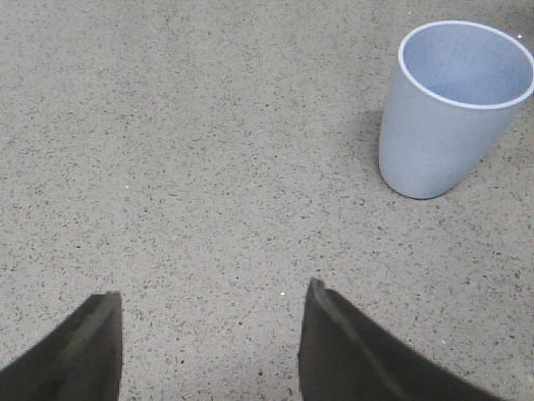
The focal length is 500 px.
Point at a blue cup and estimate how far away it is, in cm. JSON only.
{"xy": [452, 111], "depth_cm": 28.2}
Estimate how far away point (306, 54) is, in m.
0.47
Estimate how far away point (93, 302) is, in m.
0.11
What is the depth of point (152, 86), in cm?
45.3
